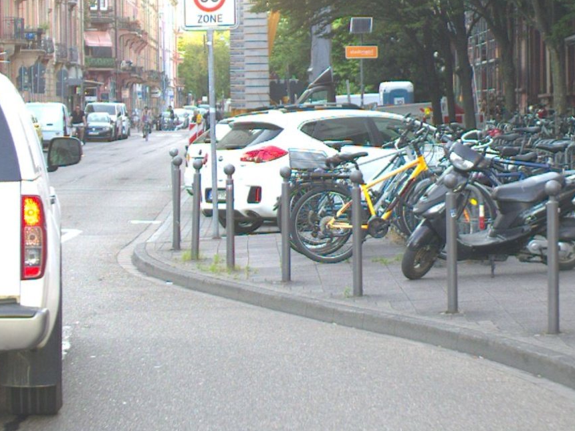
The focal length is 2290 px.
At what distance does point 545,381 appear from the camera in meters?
13.2

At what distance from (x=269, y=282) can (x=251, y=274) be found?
77 cm

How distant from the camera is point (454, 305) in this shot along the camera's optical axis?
54.4 ft

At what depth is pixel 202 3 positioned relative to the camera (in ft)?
81.2

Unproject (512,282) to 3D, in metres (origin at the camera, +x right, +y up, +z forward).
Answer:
(1.76, -0.52, 17.94)

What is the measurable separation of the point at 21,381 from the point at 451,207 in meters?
7.99

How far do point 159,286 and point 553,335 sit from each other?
6098 mm

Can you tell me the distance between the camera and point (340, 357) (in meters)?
14.3

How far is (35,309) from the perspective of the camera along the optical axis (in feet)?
33.2

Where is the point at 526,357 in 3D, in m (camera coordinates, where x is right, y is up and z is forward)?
(1.45, -0.86, 13.94)

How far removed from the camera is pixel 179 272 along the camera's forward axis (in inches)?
828

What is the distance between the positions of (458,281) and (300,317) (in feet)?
5.63

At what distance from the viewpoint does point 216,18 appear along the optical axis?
25.1 metres

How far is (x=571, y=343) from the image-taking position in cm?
1409

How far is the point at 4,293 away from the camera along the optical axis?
33.0 ft

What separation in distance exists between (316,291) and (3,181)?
819cm

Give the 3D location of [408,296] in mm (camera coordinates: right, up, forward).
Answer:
(910, -607, 17341)
